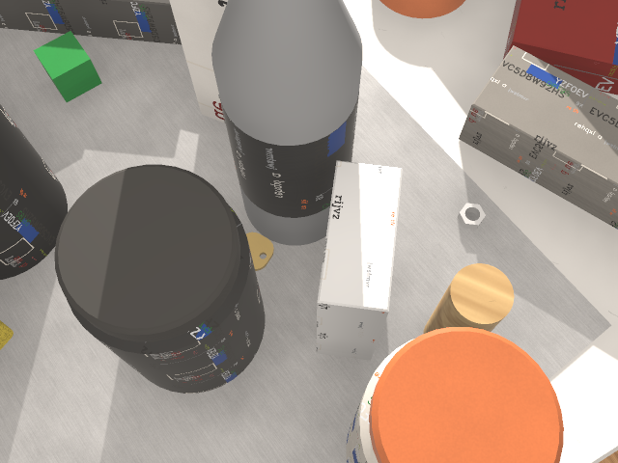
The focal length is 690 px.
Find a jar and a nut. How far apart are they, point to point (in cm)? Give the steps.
Jar: pixel (162, 277), depth ≈ 25.7 cm
Nut: pixel (473, 209), depth ≈ 39.5 cm
Offset in the image plane ≈ 15.1 cm
Depth offset = 39.5 - 25.7 = 13.8 cm
Distance = √(offset in the image plane² + depth offset²) = √(15.1² + 13.8²) = 20.5 cm
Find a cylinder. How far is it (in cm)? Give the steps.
Location: (473, 300)
Edges: (445, 292), (497, 323)
Apparent span = √((497 - 445)² + (323 - 292)²) = 61 px
Physical span ≈ 2.5 cm
Depth = focal length × physical span / apparent span = 690 × 2.5 / 61 = 28.3 cm
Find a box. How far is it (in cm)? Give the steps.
Location: (357, 259)
Edges: (323, 256), (392, 265)
Apparent span = √((392 - 323)² + (265 - 256)²) = 70 px
Physical span ≈ 2.9 cm
Depth = focal length × physical span / apparent span = 690 × 2.9 / 70 = 28.6 cm
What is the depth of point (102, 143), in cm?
41.7
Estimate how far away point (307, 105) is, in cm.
26.1
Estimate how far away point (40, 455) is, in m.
0.35
